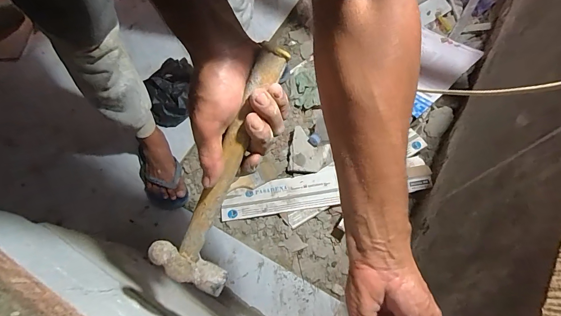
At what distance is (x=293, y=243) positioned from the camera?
893mm

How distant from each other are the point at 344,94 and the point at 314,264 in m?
0.70

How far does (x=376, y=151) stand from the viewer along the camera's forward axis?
274 mm

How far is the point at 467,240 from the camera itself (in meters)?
0.47

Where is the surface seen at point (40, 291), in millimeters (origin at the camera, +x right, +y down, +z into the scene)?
(-165, 92, 215)

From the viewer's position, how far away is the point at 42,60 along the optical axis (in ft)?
3.79

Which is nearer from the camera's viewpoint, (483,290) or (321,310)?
(483,290)

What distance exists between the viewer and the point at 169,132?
997mm

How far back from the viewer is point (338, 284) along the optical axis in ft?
2.85

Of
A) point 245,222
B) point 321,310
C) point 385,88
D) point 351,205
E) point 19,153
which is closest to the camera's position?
point 385,88

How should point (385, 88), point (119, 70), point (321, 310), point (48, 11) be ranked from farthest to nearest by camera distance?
point (321, 310) > point (119, 70) > point (48, 11) > point (385, 88)

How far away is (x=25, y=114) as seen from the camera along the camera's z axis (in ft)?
3.97

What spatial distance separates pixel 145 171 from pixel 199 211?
2.199 ft

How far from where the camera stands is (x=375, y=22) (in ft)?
0.81

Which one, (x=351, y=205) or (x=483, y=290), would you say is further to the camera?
(x=483, y=290)

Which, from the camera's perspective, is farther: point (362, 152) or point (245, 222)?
point (245, 222)

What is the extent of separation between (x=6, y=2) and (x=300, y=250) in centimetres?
143.5

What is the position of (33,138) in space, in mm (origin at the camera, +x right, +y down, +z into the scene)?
(-923, -71, 1172)

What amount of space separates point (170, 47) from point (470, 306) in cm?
120.0

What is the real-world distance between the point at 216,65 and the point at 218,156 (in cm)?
8.2

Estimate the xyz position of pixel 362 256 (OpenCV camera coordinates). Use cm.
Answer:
(8.1, 9.6, 30.8)

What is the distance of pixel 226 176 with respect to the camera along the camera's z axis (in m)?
0.32

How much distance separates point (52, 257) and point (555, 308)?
1.697 ft
